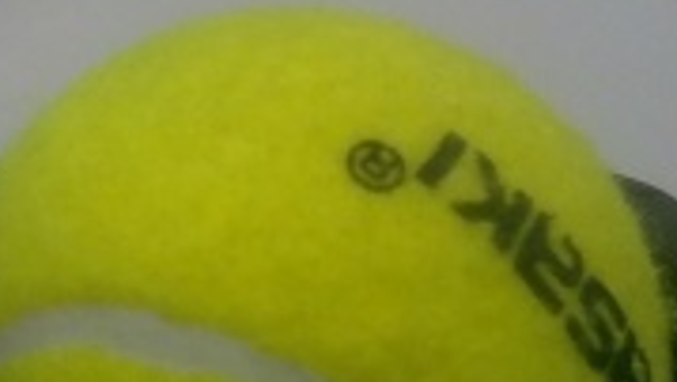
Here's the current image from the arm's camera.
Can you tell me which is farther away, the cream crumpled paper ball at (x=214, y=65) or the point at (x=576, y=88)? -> No cream crumpled paper ball in view, so I can't say.
